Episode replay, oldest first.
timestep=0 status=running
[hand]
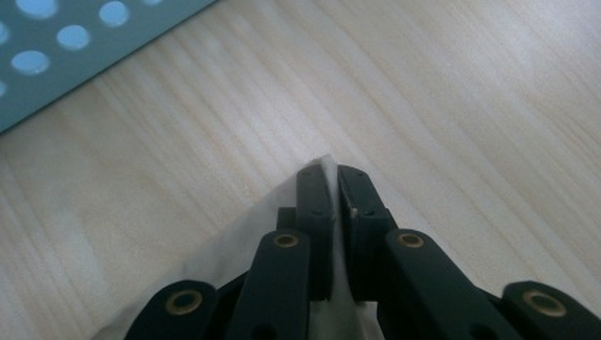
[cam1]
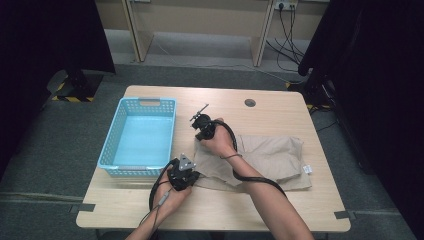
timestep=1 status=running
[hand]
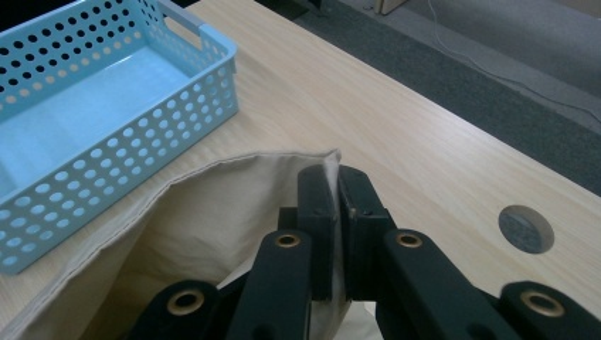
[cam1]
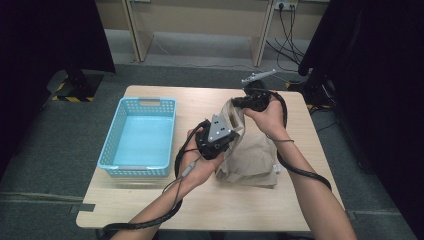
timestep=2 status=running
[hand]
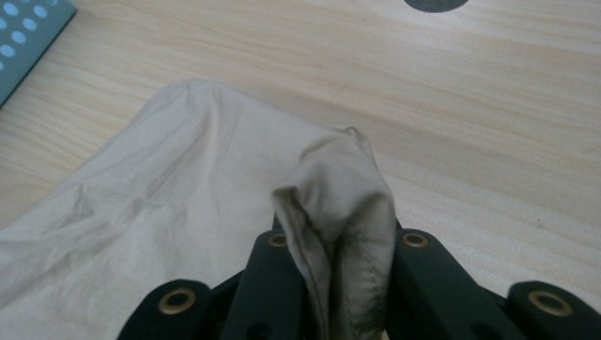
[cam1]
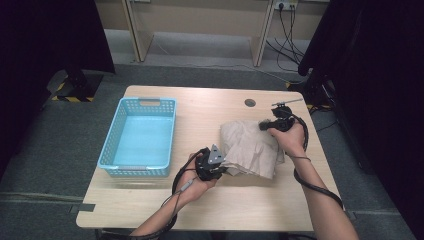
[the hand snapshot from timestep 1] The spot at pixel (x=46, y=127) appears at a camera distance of 14.1 inches.
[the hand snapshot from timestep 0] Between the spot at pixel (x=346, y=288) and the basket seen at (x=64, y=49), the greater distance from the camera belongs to the basket seen at (x=64, y=49).
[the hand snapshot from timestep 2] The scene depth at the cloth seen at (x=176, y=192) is 7.9 inches.
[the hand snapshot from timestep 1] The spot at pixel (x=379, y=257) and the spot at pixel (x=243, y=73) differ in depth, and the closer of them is the spot at pixel (x=379, y=257).
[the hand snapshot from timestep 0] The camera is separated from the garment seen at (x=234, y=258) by 3.5 inches.
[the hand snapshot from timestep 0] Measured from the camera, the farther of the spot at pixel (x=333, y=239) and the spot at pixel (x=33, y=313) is the spot at pixel (x=33, y=313).
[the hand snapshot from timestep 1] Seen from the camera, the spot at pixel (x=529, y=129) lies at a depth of 49.0 inches.
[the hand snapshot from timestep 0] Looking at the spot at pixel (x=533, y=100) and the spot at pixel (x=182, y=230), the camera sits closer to the spot at pixel (x=182, y=230).
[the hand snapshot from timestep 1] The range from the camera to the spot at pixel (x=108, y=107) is 14.8 inches.
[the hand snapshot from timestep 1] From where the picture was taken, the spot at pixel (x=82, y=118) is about 14.4 inches away.
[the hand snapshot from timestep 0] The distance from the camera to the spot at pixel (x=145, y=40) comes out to 4.8 inches.
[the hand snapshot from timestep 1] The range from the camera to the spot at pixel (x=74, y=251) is 11.1 inches.
